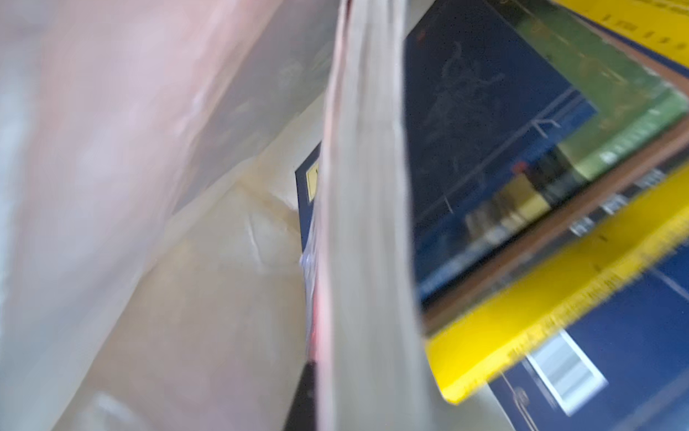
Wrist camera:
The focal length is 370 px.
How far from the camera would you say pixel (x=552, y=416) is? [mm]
179 millimeters
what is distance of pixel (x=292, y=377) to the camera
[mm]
198 millimeters
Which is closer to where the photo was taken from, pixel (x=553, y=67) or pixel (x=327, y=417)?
pixel (x=327, y=417)
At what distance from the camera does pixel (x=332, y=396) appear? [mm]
72 millimeters
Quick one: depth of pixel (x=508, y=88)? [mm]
174 millimeters
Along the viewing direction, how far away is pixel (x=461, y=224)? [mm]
177 millimeters
